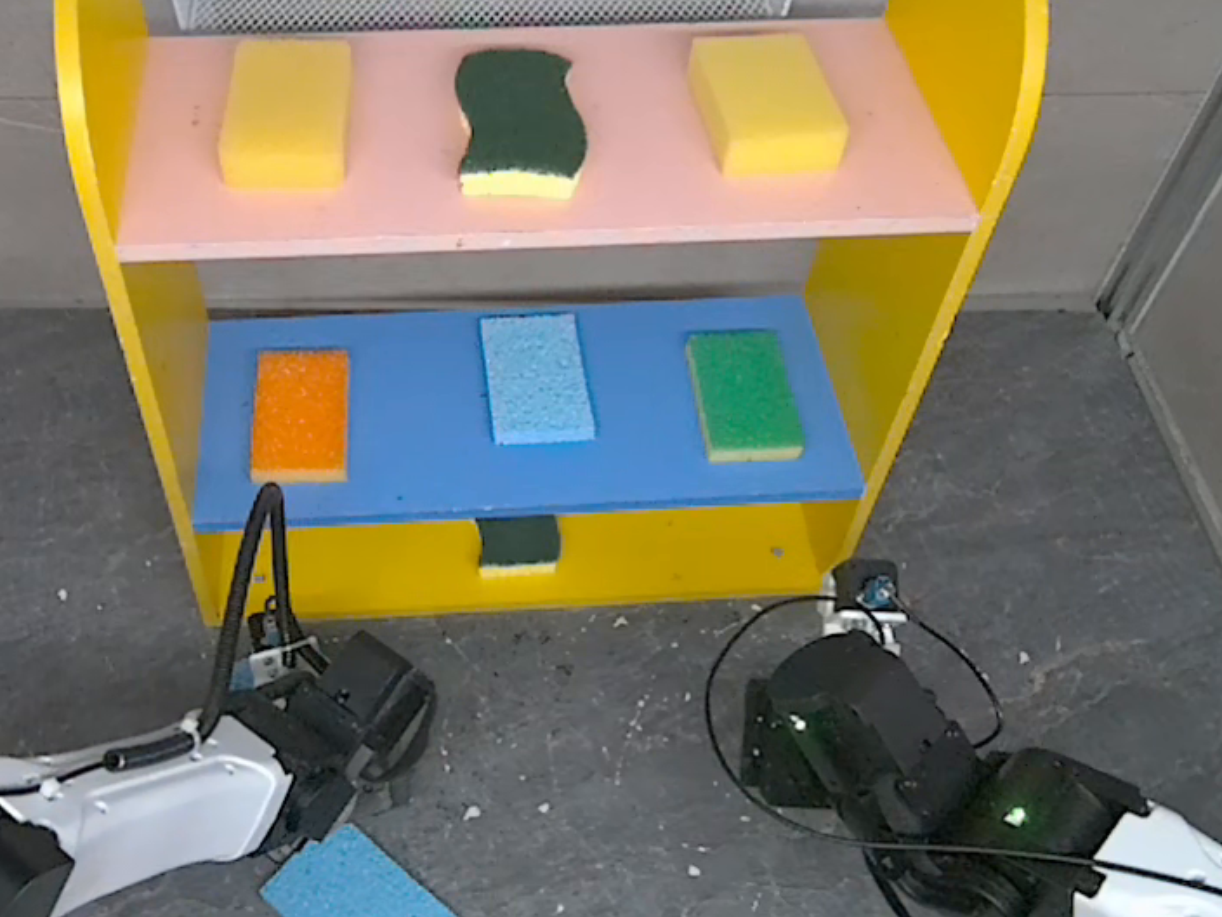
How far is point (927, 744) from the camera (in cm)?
61.3
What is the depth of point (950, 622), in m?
1.016
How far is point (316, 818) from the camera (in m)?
0.671
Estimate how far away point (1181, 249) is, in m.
1.188
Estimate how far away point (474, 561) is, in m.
1.019
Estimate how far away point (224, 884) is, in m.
0.880
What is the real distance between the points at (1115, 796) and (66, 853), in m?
0.452
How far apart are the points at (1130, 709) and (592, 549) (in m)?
0.428
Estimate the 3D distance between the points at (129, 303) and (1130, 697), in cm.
80.2
